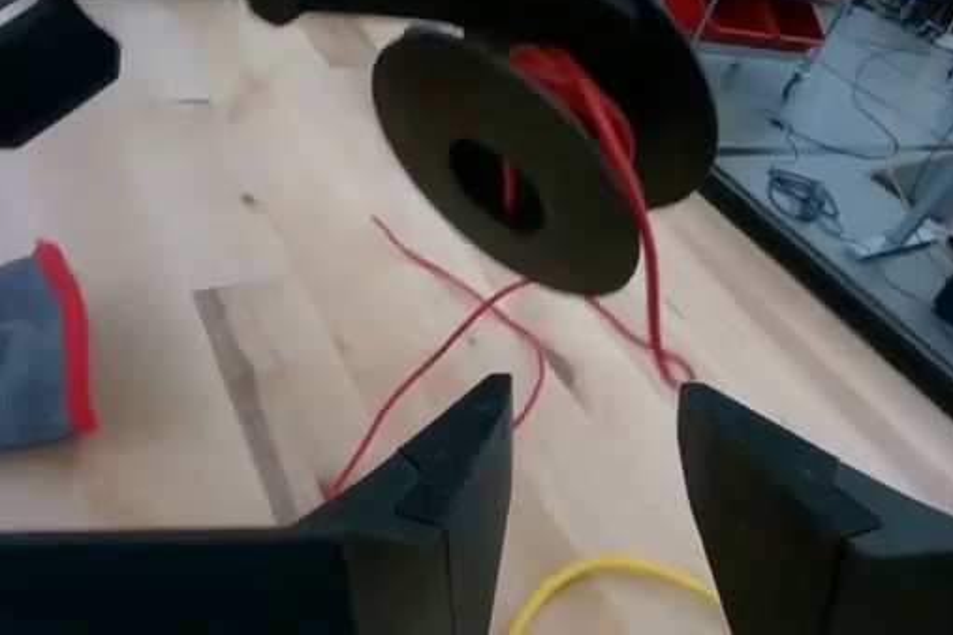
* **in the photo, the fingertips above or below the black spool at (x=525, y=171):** below
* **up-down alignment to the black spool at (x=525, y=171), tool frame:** up 1.5 inches
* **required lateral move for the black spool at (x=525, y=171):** left
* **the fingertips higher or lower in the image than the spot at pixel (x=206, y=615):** higher
